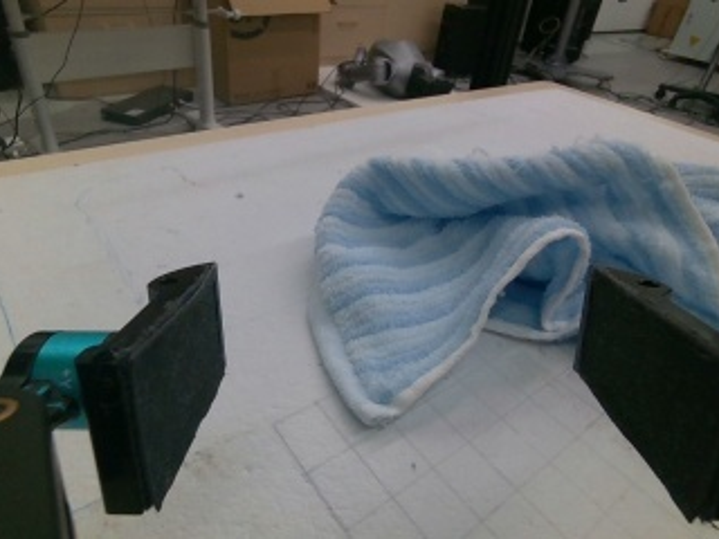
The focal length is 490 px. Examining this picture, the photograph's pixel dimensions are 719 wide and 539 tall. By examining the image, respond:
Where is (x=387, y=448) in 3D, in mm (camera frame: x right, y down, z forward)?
(11, 67, 183)

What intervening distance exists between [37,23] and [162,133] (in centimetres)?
52.4

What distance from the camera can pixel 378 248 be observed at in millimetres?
264

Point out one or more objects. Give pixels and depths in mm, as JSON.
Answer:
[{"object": "towel", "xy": [504, 279], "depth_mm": 214}]

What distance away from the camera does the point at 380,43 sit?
253.3 cm

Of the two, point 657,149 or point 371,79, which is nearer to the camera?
point 657,149

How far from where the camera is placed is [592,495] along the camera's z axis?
176 mm

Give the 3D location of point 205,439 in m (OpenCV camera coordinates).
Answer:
(-0.057, 0.062, 0.178)

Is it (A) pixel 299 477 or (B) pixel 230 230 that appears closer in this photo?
(A) pixel 299 477

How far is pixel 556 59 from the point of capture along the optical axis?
3.27 m

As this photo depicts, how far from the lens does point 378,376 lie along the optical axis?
21.1 centimetres

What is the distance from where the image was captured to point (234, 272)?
0.26 meters

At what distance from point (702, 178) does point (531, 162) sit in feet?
0.29

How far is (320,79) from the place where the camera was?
263.4 centimetres

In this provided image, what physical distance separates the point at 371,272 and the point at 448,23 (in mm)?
2807

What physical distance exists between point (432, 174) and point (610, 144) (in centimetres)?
8.6

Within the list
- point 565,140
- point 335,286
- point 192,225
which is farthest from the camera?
point 565,140

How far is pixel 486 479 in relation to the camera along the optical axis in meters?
0.18
